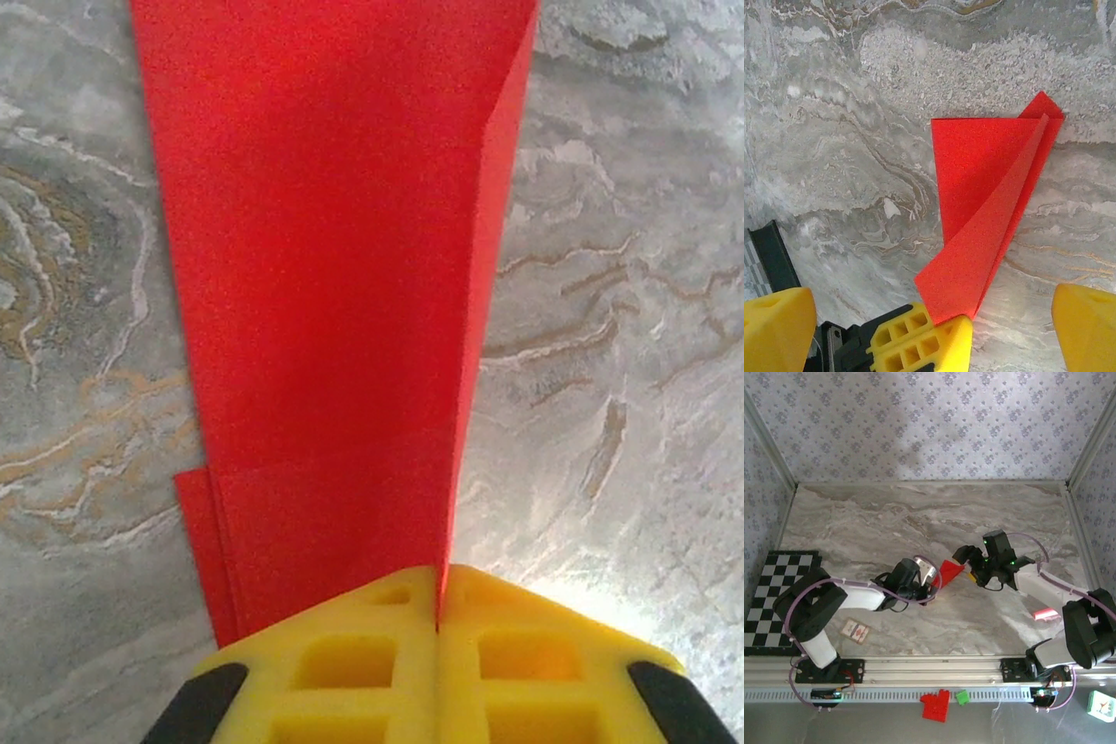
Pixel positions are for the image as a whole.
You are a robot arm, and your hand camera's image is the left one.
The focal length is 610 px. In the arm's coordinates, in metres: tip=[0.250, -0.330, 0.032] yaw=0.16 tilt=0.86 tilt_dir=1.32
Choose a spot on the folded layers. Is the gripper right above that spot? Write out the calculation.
Folded layers: pixel (323, 294)
Spot straight below the gripper: (396, 598)
Offset right in the image ~ -0.017 m
Offset up in the image ~ 0.053 m
Image right, in the arm's axes = (cos(yaw), sin(yaw)) = (cos(0.16), sin(0.16)) = (0.987, 0.159)
Image up, in the arm's axes = (-sin(yaw), cos(yaw)) = (-0.159, 0.987)
Move = offset right * image right + offset up * image up = -0.017 * (0.987, 0.159) + 0.053 * (-0.159, 0.987) = (-0.025, 0.050) m
Target = tip + move = (0.250, -0.330) + (-0.025, 0.050) = (0.225, -0.280) m
Distance to move = sqrt((-0.025)**2 + 0.050**2) = 0.056 m
Lined up (within 0.02 m)? 0.056 >= 0.02, so no
